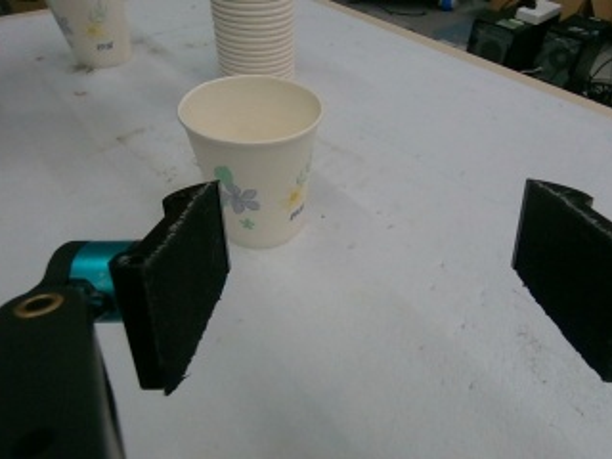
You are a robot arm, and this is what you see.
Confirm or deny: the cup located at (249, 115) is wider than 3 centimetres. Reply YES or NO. YES
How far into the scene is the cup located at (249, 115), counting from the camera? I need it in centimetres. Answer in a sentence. From the viewpoint of this photo, the cup located at (249, 115) is 24.8 centimetres away.
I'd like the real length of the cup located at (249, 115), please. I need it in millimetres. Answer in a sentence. A ruler laid along the cup located at (249, 115) would read about 97 millimetres.
